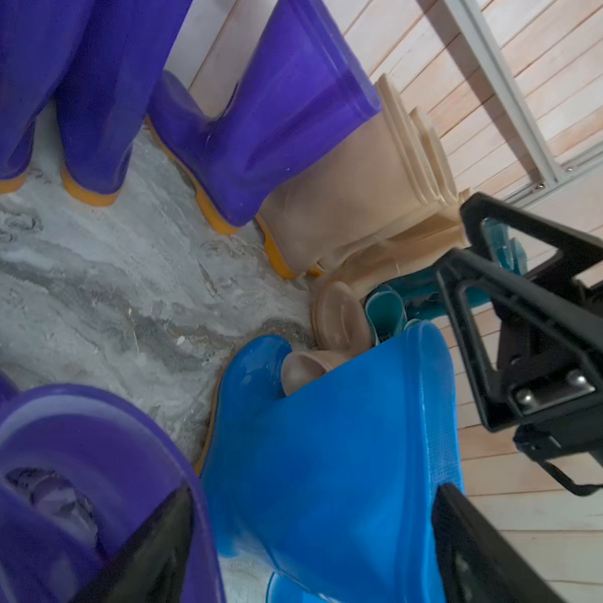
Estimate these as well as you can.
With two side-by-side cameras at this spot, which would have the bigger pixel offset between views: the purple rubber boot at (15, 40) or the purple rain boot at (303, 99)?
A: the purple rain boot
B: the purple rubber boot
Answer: B
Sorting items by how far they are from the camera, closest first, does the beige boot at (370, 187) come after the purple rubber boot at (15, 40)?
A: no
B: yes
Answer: B
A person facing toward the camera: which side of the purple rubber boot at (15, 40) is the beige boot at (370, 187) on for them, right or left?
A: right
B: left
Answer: B
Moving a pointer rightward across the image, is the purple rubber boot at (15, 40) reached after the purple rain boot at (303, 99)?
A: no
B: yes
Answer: A
